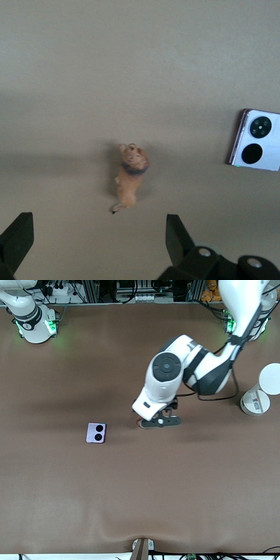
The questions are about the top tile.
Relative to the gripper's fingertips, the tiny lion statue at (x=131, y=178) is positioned 3.1 centimeters right, 0.7 centimeters up and 12.0 centimeters forward.
